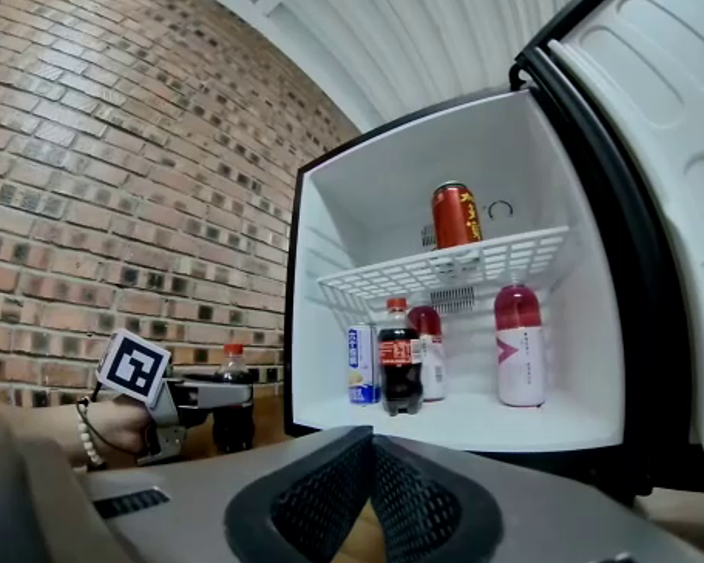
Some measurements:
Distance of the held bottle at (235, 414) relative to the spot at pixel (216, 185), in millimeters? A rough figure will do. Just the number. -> 699
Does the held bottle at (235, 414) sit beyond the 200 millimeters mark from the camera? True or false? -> True.
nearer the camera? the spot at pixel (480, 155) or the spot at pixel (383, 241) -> spot at pixel (480, 155)
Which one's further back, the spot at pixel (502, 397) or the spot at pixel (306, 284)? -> spot at pixel (306, 284)
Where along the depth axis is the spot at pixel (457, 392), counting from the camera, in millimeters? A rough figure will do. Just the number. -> 344
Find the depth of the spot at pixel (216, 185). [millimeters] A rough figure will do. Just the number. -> 697
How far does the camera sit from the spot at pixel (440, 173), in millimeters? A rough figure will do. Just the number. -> 384
